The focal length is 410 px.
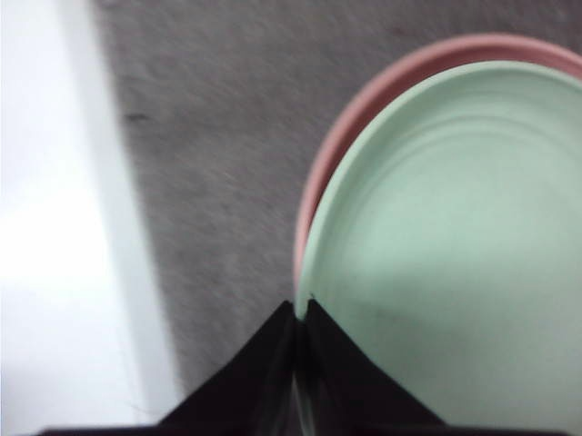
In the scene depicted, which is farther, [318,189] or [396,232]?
[318,189]

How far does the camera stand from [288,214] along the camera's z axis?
19.7 centimetres

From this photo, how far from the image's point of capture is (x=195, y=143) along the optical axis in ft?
0.636

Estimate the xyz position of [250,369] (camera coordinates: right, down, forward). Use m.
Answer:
(-0.010, 0.031, 0.083)

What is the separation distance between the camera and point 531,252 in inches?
6.46

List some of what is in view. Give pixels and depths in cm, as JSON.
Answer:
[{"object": "pink plate", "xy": [363, 108], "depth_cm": 16.5}]

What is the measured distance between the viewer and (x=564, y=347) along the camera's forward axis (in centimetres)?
17.2

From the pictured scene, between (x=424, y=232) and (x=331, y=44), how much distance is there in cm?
11.7

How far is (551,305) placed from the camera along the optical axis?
171 millimetres

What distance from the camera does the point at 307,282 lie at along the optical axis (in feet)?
0.387

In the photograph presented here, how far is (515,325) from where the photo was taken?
16.8cm

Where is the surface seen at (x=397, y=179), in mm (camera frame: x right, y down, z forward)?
(34, -13, 141)

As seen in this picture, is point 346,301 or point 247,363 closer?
point 247,363

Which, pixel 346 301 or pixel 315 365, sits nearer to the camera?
pixel 315 365

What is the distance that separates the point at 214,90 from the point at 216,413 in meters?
0.163

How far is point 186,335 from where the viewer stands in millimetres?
184

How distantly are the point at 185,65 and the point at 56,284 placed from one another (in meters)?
0.116

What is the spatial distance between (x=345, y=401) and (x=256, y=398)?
0.016 m
